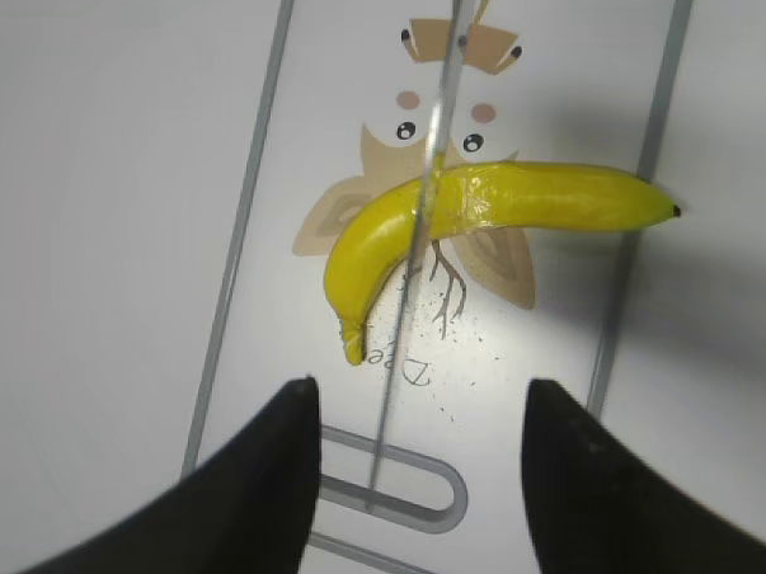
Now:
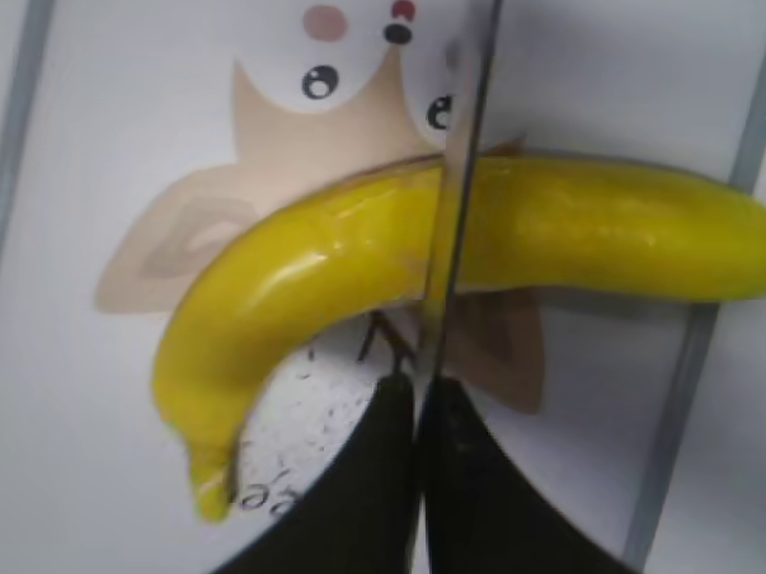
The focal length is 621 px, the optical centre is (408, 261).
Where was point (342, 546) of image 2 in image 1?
on the gripper
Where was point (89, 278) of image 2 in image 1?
[290, 239]
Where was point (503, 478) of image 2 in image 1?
on the gripper
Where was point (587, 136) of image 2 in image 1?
[550, 150]
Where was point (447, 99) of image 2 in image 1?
[473, 136]
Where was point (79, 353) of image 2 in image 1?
[283, 280]
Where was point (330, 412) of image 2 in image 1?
[415, 309]
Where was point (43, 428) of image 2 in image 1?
[264, 321]
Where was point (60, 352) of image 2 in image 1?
[274, 279]
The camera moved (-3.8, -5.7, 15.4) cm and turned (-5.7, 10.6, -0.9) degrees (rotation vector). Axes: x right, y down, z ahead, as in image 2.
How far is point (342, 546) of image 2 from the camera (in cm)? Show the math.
In image 1: it moves with the camera, so can't triangulate
Depth by eye ≈ 6.7 cm
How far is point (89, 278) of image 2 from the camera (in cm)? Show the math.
In image 1: (290, 239)
Lens distortion: small
Without the rotation = (290, 239) rotated by (5.7, -10.6, 0.9) degrees = (164, 171)
Parallax in y = 171 - 278 = -107 px
Pixels from centre = 171 - 261 = -90 px
Depth = (focal length * move down - pixels from centre * move ahead) / parallax = (621 * (-5.7) - (-90) * 15.4) / (-107) = (-3539.7 - (-1386)) / (-107) = -2153.7 / (-107) = 20.1 cm
